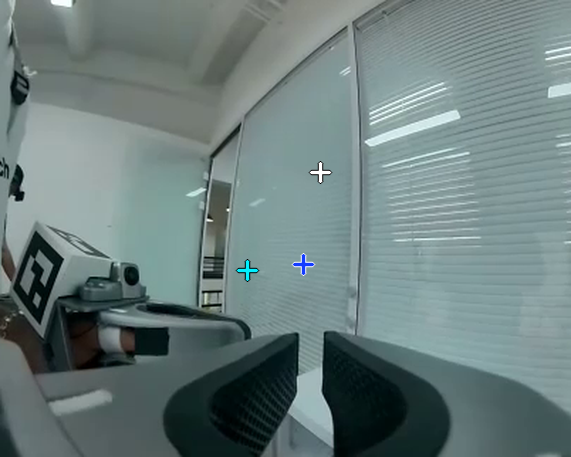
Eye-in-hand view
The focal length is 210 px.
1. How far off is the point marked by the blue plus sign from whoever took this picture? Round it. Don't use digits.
Ninety-three centimetres.
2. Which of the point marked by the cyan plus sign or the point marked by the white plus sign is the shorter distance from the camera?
The point marked by the white plus sign.
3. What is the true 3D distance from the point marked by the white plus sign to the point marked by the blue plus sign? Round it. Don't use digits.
Forty-one centimetres.
